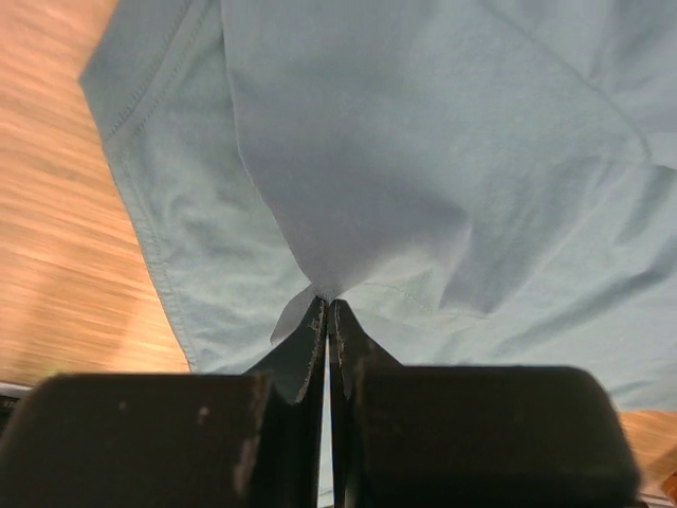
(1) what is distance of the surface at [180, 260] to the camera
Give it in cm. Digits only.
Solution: 22.1
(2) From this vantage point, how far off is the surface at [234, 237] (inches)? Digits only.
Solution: 8.6
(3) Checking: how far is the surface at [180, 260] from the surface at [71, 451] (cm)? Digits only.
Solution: 20.2
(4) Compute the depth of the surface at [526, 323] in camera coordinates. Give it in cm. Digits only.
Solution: 29.4
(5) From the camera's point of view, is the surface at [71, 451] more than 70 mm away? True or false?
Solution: False
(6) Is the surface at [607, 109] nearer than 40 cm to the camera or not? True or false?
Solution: True
